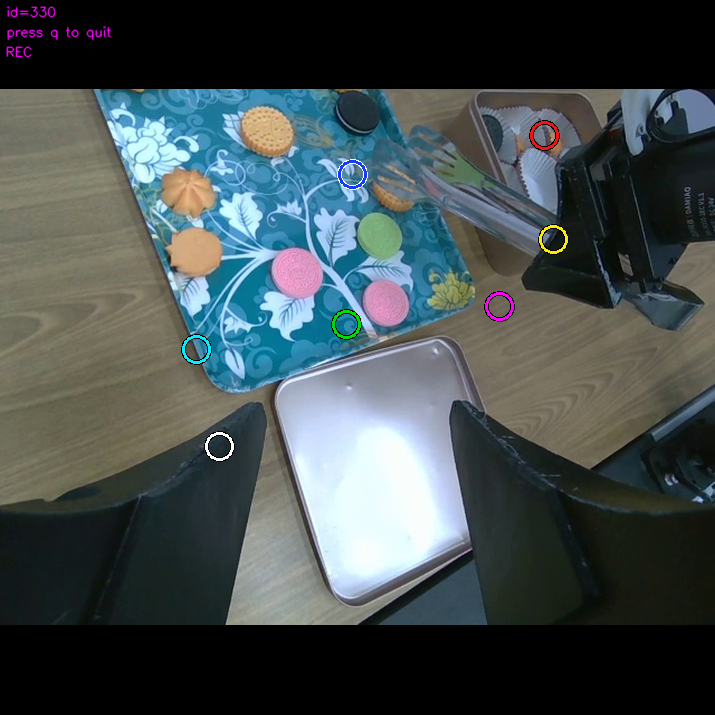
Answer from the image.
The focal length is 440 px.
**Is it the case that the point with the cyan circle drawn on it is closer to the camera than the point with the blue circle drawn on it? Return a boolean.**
True

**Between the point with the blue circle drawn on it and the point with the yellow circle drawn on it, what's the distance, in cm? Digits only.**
21.8

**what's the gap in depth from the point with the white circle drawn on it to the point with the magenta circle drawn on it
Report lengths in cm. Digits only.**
35.6

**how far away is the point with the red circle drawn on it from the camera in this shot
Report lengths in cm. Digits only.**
50.8

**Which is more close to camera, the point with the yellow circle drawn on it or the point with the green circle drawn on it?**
point with the yellow circle drawn on it

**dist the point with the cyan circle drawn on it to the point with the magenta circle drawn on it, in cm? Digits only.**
30.4

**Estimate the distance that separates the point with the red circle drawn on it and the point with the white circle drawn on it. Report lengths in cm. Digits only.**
55.5

